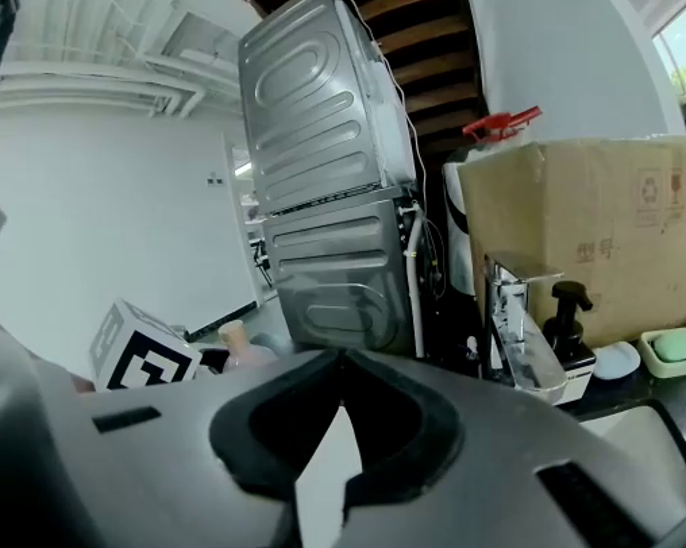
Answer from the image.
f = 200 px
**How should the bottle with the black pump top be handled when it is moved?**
It should be grasped around its body and kept upright, without pressing the pump.

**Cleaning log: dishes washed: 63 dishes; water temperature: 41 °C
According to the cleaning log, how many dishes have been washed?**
63 dishes

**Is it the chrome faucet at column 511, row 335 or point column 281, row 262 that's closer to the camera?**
The chrome faucet at column 511, row 335

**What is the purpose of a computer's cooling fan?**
It moves air through the computer to carry heat away from its components.

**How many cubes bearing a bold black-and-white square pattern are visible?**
There is one such cube.

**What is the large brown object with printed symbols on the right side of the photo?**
A cardboard box

